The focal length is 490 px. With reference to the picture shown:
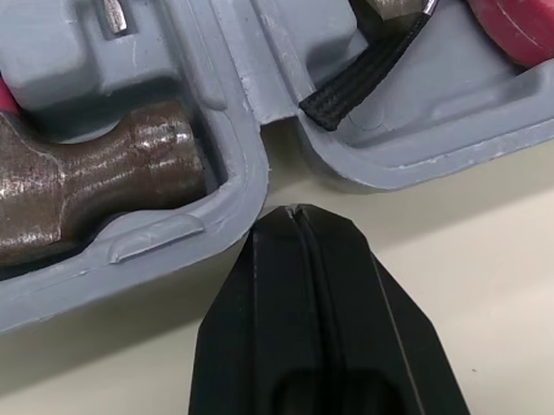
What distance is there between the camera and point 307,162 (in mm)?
93

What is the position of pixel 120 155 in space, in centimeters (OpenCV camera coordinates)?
(-2.6, -0.9, 8.1)

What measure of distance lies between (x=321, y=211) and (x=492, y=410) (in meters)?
0.052

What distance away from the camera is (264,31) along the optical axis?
0.090 metres

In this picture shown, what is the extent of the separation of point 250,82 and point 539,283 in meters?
0.073

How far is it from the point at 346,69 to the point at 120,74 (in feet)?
0.140

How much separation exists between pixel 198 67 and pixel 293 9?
23mm

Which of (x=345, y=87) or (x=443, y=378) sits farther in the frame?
(x=345, y=87)

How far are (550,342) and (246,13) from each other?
0.090 m

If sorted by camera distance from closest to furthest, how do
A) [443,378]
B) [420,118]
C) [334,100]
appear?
[443,378]
[334,100]
[420,118]

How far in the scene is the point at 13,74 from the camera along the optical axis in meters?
0.084

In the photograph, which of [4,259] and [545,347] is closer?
[4,259]

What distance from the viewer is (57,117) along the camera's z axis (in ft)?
0.295

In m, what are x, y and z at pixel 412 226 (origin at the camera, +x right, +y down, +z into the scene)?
(0.028, 0.004, 0.101)

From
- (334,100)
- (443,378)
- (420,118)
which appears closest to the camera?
(443,378)

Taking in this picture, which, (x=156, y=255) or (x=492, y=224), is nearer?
(x=156, y=255)

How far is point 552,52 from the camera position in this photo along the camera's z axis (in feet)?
0.330

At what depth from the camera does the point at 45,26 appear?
86 millimetres

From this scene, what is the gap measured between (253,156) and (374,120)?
0.113ft

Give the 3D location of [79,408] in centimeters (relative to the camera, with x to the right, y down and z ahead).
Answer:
(-3.5, 3.6, 8.7)

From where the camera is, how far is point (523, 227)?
105 mm

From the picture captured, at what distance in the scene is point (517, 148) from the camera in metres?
0.088

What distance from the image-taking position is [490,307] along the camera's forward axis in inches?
4.00
